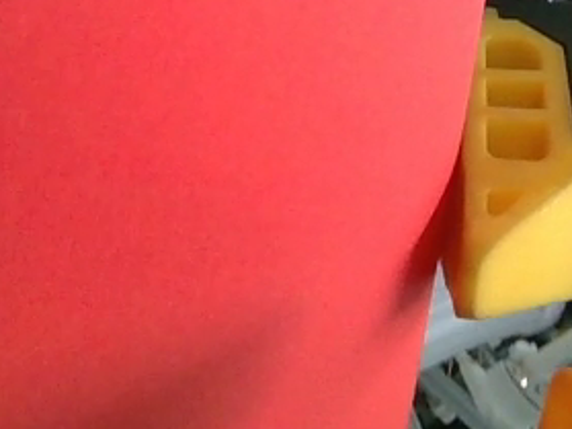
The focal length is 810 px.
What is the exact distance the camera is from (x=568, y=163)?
14.8 centimetres

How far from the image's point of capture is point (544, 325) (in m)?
0.549

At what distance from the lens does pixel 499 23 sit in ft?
0.565

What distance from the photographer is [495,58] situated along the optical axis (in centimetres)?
16.9

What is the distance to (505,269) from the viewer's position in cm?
14.2

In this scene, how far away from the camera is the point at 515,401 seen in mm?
1462

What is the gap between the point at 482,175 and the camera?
0.146 m
